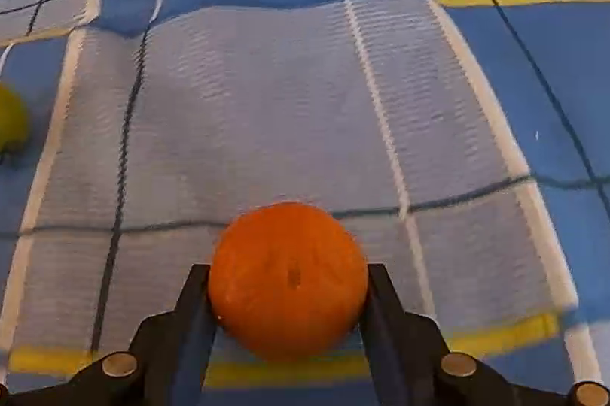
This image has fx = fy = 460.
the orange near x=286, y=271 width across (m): 0.04
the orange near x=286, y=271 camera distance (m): 0.10
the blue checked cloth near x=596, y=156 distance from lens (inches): 6
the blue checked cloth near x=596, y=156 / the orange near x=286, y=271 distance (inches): 5
